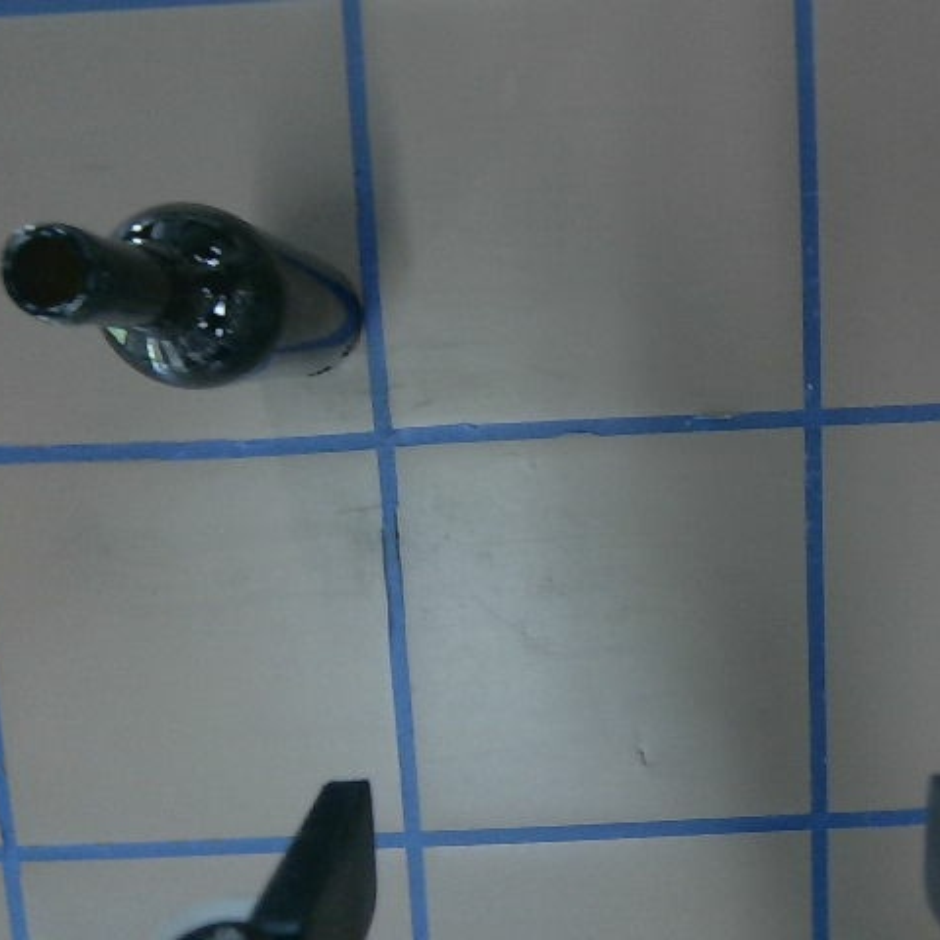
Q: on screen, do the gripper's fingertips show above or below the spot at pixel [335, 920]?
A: The gripper's fingertips appear above the spot at pixel [335, 920] in the shot.
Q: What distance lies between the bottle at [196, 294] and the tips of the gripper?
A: The fingertips are 25.0 centimetres from the bottle at [196, 294].
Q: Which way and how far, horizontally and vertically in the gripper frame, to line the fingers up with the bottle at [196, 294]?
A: To center the bottle at [196, 294] on the tool axis, the gripper moves 14.7 centimetres to the left and 10.3 centimetres up.
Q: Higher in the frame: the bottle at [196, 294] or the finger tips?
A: In the frame, the bottle at [196, 294] appears higher than the finger tips.
